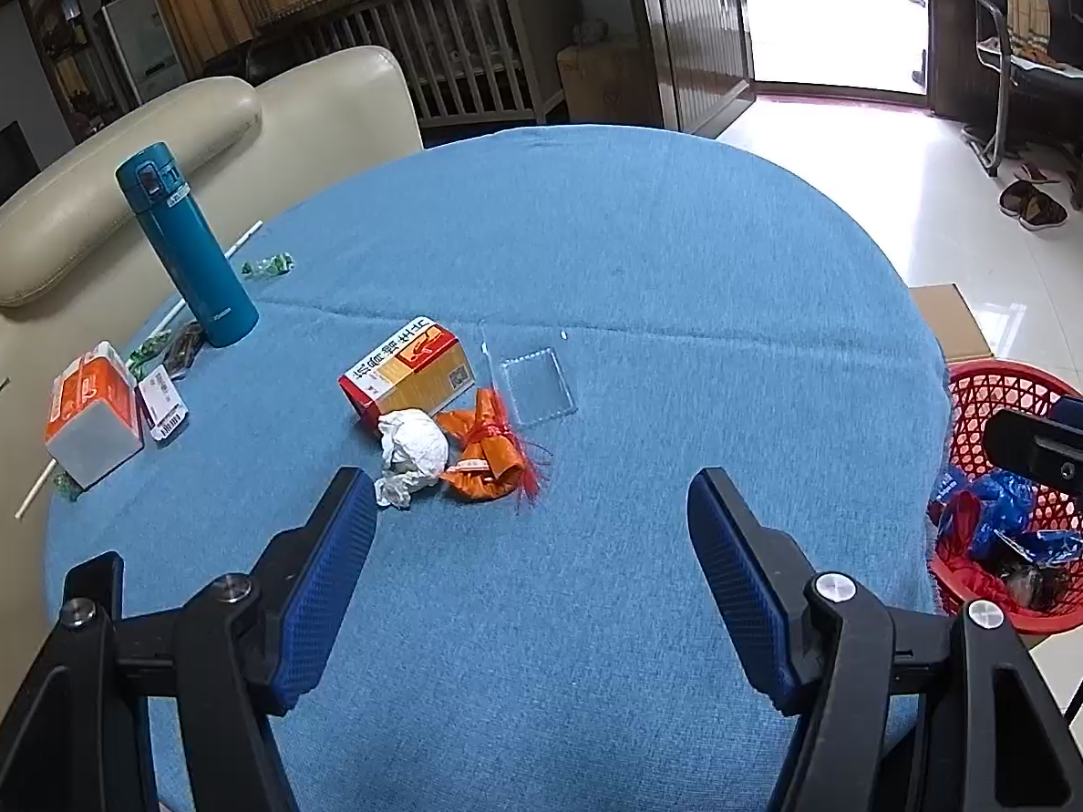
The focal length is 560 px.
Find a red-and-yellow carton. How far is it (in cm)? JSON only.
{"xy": [408, 365], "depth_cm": 36.6}
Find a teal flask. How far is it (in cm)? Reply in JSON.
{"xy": [188, 245], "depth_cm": 47.0}
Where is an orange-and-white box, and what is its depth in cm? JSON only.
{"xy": [89, 411], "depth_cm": 38.8}
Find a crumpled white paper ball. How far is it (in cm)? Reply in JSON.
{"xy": [413, 443], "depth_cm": 31.9}
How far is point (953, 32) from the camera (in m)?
1.612
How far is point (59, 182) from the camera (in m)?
0.522
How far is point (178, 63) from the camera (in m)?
3.483
